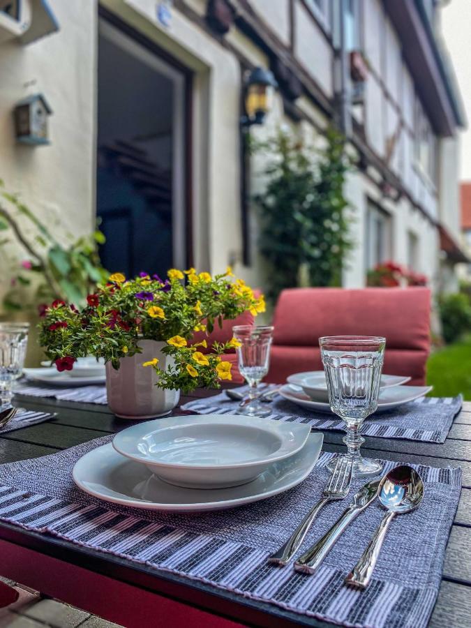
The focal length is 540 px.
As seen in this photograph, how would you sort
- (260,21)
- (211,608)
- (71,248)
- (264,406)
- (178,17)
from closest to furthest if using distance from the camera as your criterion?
1. (211,608)
2. (264,406)
3. (71,248)
4. (178,17)
5. (260,21)

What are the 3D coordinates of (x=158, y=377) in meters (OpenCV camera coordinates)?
(-0.13, 0.10, 0.89)

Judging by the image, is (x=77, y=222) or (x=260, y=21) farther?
(x=260, y=21)

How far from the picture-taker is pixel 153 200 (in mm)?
5027

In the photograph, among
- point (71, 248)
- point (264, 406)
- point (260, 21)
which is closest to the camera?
point (264, 406)

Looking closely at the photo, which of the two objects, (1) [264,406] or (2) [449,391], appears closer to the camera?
(1) [264,406]

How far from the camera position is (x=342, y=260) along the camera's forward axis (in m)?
4.15

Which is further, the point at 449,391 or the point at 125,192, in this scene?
the point at 125,192

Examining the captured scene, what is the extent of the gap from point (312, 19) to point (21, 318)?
3.99 metres

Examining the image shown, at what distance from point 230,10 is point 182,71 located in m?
0.55

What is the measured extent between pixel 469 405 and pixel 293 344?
0.90m

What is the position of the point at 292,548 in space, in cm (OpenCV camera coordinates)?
(5, 19, 45)

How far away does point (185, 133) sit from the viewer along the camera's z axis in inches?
131

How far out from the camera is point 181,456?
63 cm

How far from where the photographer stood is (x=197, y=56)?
312 centimetres

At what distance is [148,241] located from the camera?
507cm

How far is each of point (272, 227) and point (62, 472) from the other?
3.21 m

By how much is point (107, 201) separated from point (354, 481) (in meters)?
5.09

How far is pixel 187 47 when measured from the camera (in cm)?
301

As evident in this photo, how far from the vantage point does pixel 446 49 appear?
10195mm

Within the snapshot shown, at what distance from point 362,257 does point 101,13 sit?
4.27m

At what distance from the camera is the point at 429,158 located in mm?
11586

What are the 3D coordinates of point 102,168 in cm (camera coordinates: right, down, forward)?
(-124, -136, 502)
